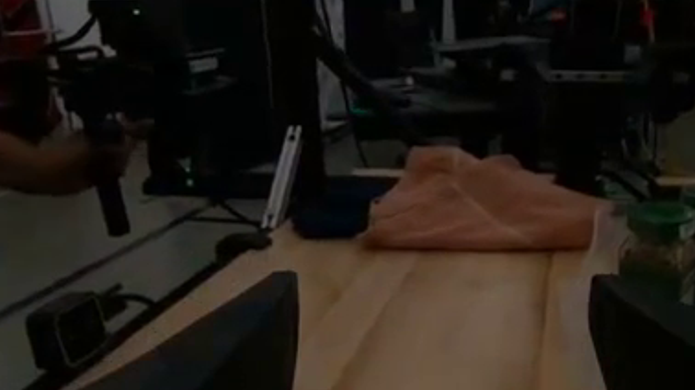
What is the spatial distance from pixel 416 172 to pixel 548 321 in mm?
294

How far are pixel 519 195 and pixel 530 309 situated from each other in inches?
7.20

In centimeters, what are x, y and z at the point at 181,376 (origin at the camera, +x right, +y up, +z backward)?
(-1.9, -2.0, -6.9)

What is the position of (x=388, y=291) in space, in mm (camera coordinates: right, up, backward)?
(40, -91, -561)

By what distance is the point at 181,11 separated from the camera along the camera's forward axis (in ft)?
10.780

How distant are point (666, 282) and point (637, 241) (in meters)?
0.033

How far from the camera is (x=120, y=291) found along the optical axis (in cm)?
54.0

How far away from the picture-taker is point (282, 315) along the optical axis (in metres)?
0.095

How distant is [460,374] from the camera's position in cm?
42.5

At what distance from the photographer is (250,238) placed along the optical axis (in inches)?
27.98

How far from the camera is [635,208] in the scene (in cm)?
40.0

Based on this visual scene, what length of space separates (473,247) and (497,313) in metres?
0.137

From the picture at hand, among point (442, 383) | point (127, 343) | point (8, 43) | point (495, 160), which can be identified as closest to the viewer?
point (442, 383)

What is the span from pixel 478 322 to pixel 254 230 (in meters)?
0.353

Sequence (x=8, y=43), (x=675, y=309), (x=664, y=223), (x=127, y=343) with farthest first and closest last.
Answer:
(x=8, y=43) → (x=127, y=343) → (x=664, y=223) → (x=675, y=309)

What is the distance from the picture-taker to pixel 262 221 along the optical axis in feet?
2.569

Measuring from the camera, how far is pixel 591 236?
0.610m

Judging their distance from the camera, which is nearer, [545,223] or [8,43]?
[545,223]

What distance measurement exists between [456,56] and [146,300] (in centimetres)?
90.5

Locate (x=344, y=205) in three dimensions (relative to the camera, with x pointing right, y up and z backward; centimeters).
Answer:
(-0.2, -1.3, -76.9)

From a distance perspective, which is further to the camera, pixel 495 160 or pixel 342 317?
pixel 495 160

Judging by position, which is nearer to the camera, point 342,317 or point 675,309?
point 675,309

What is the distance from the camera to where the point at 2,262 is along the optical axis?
2.985 metres
